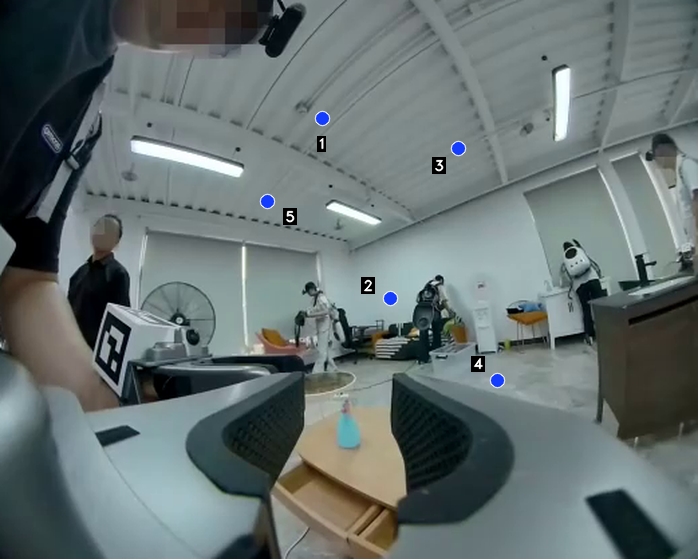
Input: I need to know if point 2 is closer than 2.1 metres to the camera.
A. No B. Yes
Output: A
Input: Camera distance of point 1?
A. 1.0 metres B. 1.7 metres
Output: B
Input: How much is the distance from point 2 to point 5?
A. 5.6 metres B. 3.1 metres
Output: B
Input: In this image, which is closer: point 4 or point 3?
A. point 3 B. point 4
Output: B
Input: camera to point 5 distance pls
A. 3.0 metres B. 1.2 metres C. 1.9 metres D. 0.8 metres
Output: A
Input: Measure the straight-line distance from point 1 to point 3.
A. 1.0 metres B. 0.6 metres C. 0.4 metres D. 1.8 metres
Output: D
